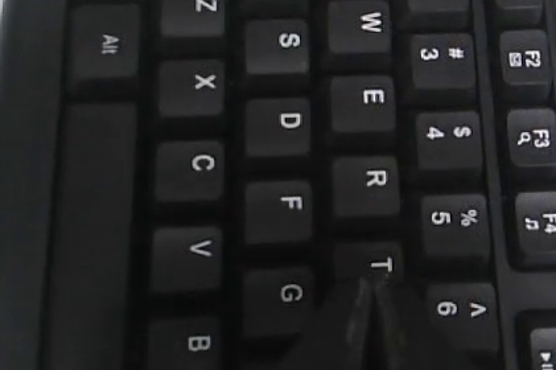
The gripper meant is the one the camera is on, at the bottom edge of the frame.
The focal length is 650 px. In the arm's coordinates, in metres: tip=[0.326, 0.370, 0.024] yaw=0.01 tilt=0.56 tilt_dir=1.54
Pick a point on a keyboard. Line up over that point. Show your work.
Keyboard: at (268, 95)
Where the gripper would land: (366, 352)
Gap right in the picture ≈ -0.023 m
Gap up in the picture ≈ 0.058 m
Picture right, in the arm's axes = (cos(yaw), sin(yaw)) = (cos(0.01), sin(0.01)) = (1.000, 0.010)
Picture up, in the arm's axes = (-sin(yaw), cos(yaw)) = (-0.010, 1.000)
Move = gap right × picture right + gap up × picture up = -0.023 × (1.000, 0.010) + 0.058 × (-0.010, 1.000) = (-0.024, 0.058) m
New position = tip + move = (0.326, 0.370) + (-0.024, 0.058) = (0.302, 0.428) m
Distance to move = √((-0.024)² + 0.058²) = 0.063 m
Already lined up (within 0.02 m)? 0.063 ≥ 0.02, so no
